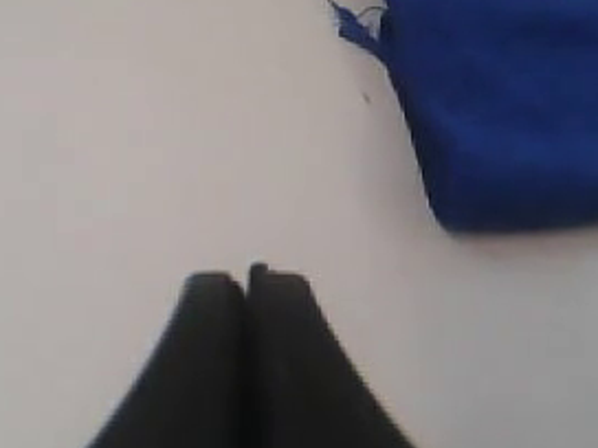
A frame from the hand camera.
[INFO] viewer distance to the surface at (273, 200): 0.403 m
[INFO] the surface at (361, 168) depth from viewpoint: 0.415 m
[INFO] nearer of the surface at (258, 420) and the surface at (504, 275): the surface at (258, 420)
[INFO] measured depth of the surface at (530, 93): 0.427 m
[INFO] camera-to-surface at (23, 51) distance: 0.437 m
